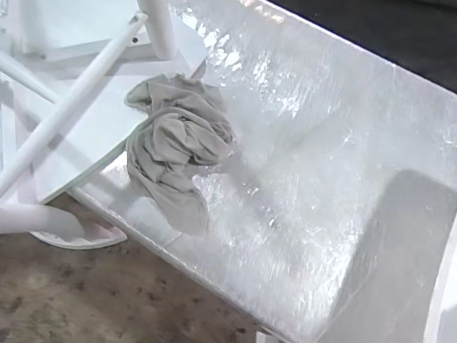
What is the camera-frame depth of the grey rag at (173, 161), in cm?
69.1
